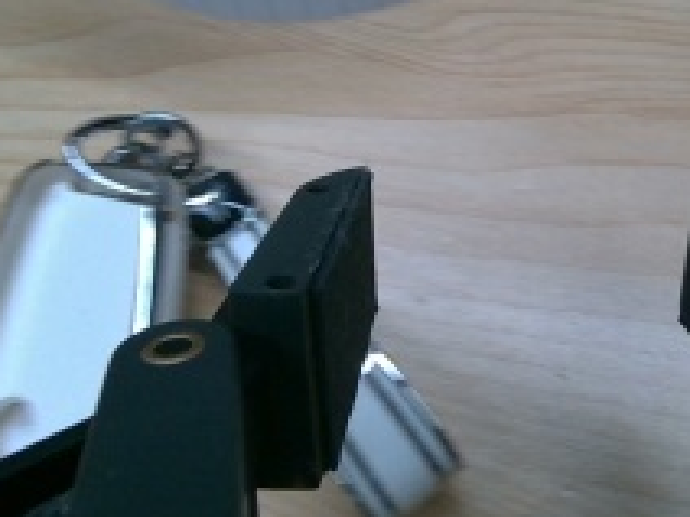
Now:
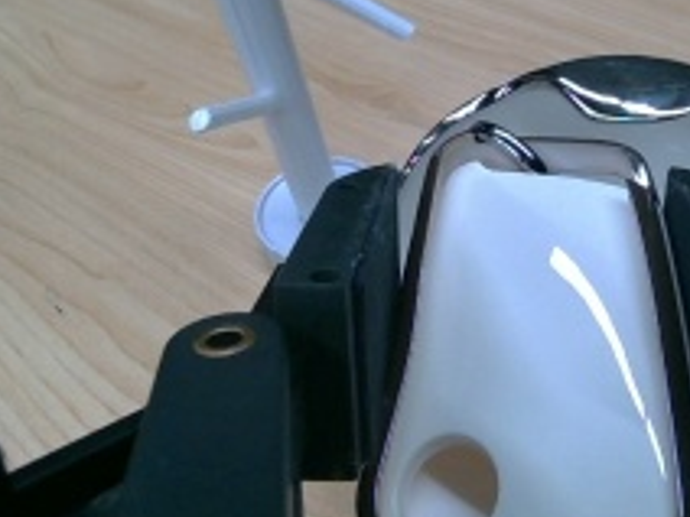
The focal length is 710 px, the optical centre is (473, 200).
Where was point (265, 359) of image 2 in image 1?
on the gripper
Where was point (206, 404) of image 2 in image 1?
on the gripper
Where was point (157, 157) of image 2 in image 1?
out of view
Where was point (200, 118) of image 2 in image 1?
out of view
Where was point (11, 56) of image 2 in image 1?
out of view
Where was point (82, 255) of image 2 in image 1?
out of view
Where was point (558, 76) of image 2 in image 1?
out of view
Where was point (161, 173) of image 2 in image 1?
out of view
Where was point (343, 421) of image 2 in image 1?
on the gripper
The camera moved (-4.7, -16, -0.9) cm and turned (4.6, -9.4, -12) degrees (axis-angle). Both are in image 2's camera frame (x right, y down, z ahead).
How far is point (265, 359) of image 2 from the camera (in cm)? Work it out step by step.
In image 1: it moves with the camera, so can't triangulate
Depth by eye ≈ 6.6 cm
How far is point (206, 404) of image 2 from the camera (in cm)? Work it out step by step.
In image 1: it moves with the camera, so can't triangulate
Depth by eye ≈ 6.0 cm
